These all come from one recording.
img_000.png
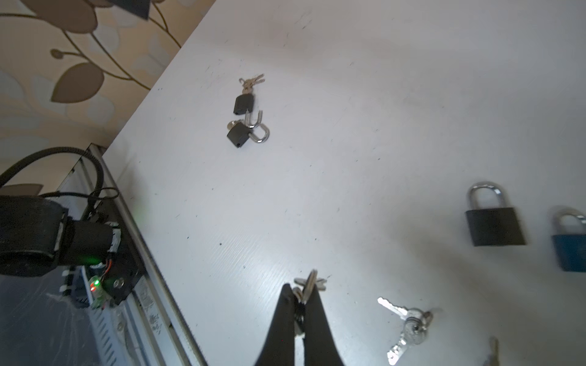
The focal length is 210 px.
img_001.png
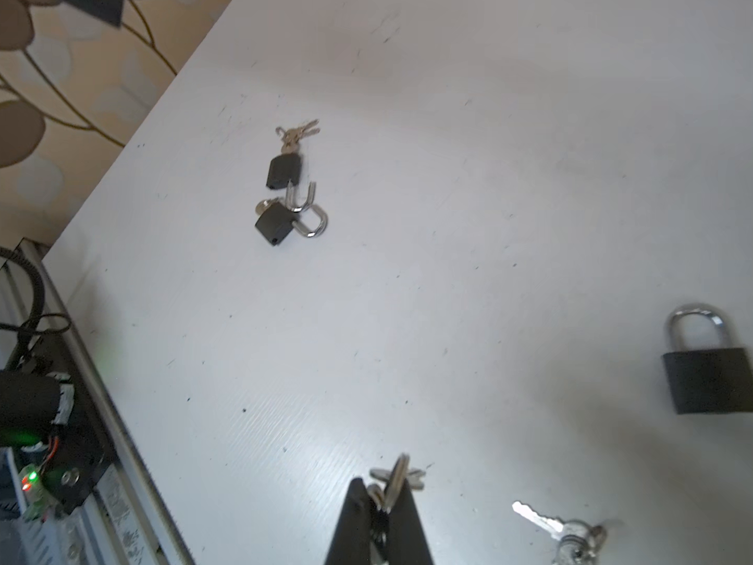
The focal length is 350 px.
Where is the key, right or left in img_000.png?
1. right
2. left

1.

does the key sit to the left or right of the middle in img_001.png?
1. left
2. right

2.

